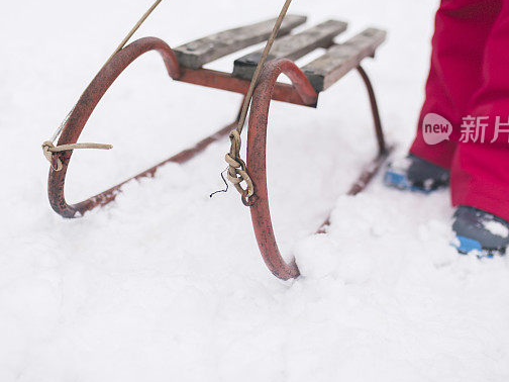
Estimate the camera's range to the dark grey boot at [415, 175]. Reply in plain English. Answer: The photo places the dark grey boot at [415, 175] at a depth of 113.3 centimeters.
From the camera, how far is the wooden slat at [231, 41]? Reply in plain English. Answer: The photo places the wooden slat at [231, 41] at a depth of 103.1 centimeters.
